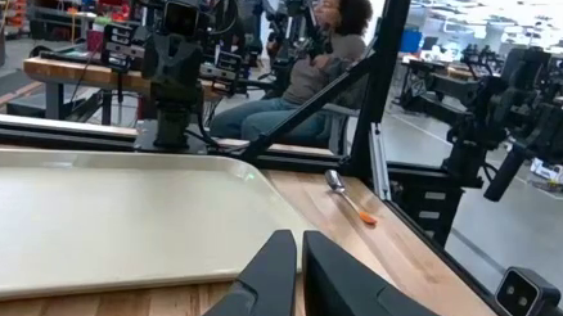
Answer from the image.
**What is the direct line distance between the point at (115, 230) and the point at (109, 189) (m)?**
Around 0.124m

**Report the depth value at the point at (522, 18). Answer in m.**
Around 4.913m

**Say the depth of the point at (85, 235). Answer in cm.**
Around 45.1cm

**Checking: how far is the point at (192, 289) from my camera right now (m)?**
Around 0.392m

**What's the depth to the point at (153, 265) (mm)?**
Around 421mm

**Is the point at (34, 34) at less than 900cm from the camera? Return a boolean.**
True

